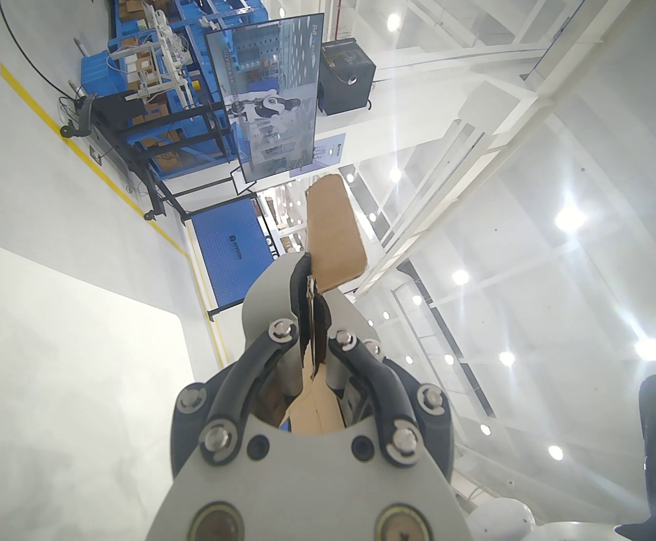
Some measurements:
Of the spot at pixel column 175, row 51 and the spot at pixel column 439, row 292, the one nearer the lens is the spot at pixel column 175, row 51.
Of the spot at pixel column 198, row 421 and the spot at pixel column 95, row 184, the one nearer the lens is the spot at pixel column 198, row 421.
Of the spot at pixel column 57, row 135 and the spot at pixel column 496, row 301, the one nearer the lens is the spot at pixel column 57, row 135.
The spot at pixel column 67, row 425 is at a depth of 0.3 meters.
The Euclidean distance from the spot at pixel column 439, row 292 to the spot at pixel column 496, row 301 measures 1.2 meters.
